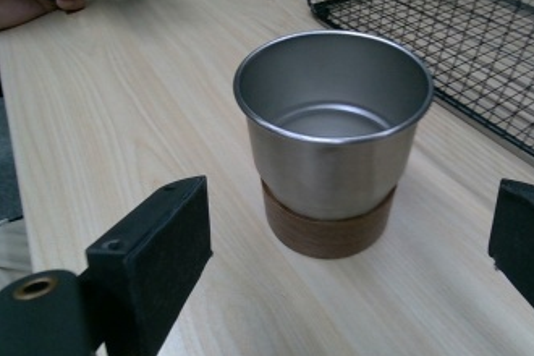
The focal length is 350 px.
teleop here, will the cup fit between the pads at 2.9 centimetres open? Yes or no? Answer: no
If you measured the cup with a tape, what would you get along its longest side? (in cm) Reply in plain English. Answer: Around 10.6 centimetres, longest side.
